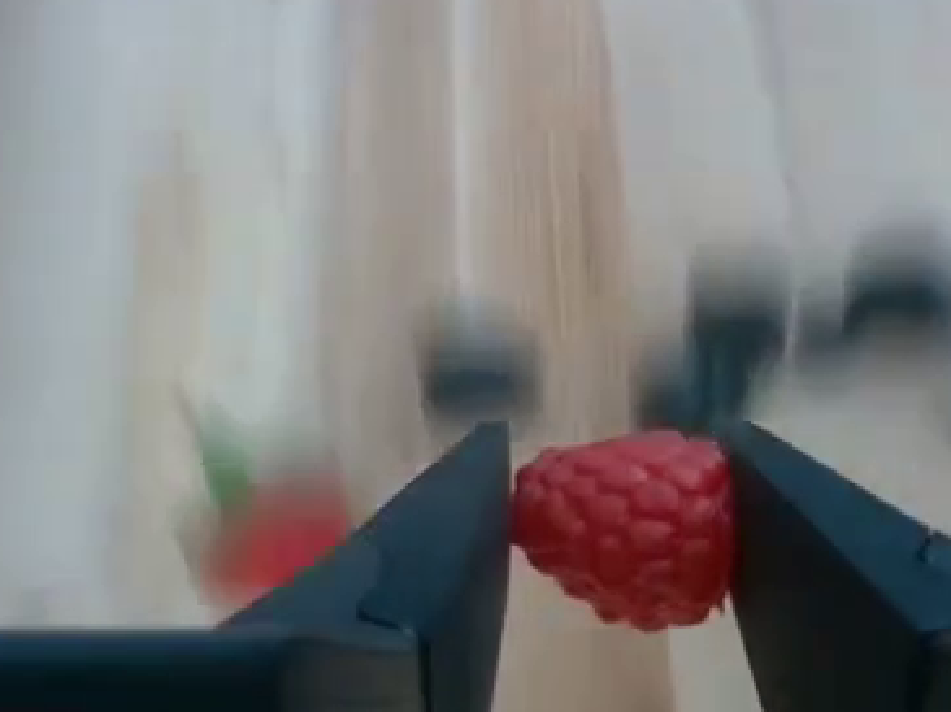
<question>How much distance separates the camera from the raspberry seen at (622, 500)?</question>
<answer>Roughly 9 cm</answer>
